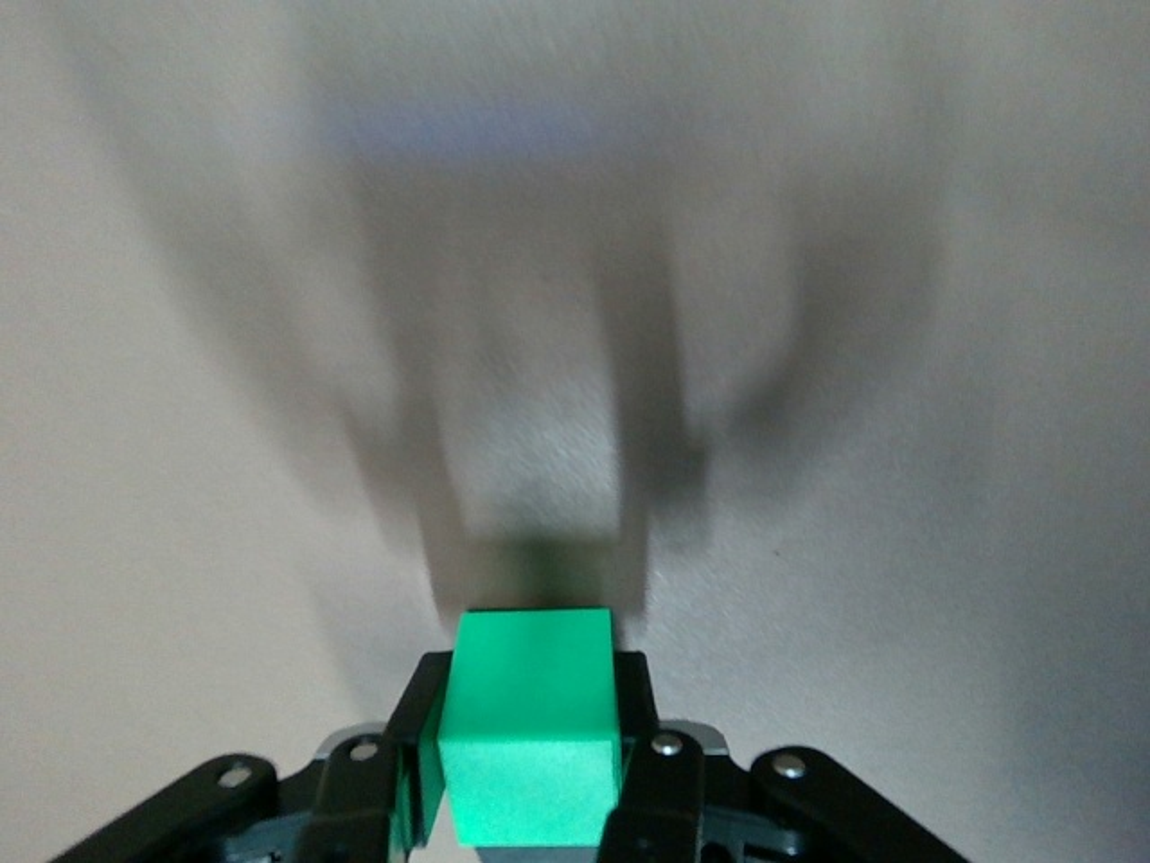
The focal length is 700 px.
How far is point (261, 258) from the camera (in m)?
0.128
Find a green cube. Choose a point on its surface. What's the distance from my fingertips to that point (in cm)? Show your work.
Where the fingertips would meet: pixel (533, 687), depth ≈ 16.4 cm
Green cube: pixel (529, 729), depth ≈ 13.4 cm
Forward = object depth − fingertip depth = 13.4 − 16.4 = -3.0 cm
Right of the fingertips ≈ 0.1 cm
Down from the fingertips ≈ -0.3 cm
Straight-line distance = √(forward² + right² + down²) = √((-3.0)² + 0.1² + (-0.3)²) = 3.0 cm
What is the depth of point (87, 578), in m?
0.168
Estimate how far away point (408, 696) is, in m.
0.138
